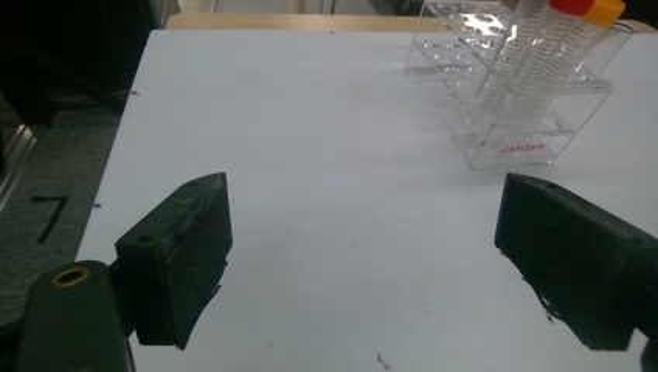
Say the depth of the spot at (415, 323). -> 177 millimeters
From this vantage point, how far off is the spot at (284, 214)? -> 215 millimeters
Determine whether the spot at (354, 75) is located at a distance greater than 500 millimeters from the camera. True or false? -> false
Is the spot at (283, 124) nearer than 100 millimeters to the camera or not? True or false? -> false
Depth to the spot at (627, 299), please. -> 65 millimeters
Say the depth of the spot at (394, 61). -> 375 millimeters
